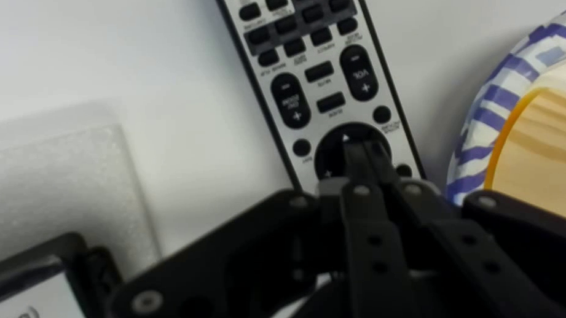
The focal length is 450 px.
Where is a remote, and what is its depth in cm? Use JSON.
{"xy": [311, 53], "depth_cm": 17.0}
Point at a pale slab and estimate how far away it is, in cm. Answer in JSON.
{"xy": [34, 193], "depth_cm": 18.2}
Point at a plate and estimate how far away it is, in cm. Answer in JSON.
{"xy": [498, 97], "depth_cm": 16.5}
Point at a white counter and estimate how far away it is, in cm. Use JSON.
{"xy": [65, 22], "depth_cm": 17.6}
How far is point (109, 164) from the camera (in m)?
0.183
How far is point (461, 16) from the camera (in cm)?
19.2
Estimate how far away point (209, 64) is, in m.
0.184
